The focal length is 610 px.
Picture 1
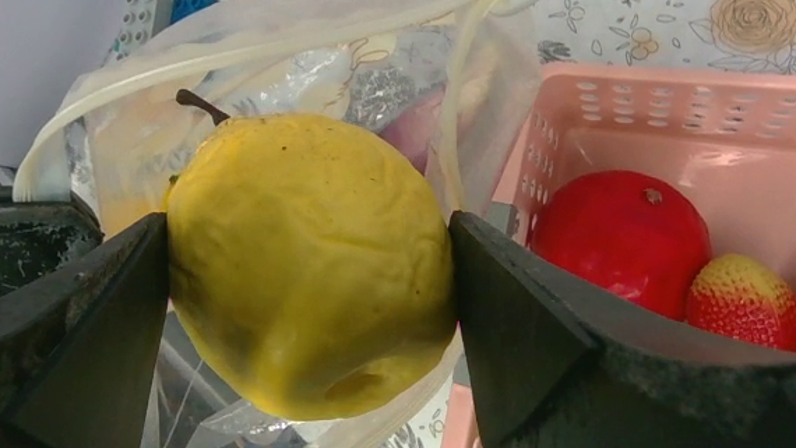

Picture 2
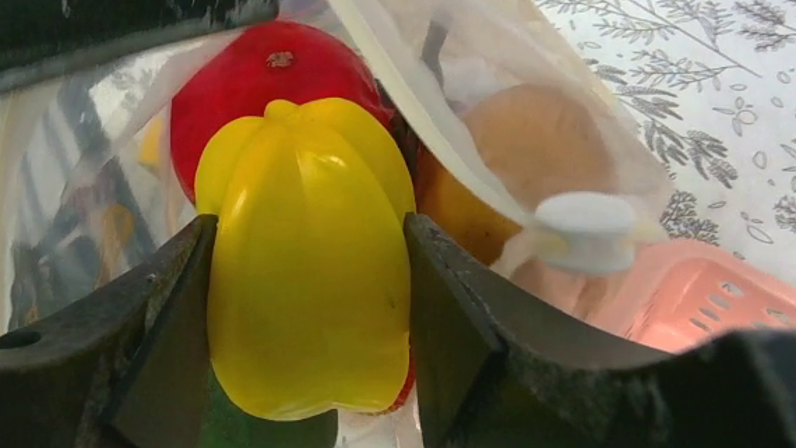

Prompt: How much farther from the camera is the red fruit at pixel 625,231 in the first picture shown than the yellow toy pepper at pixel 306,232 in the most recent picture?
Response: 123 mm

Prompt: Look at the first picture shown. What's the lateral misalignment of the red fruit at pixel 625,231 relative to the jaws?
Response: 128 mm to the right

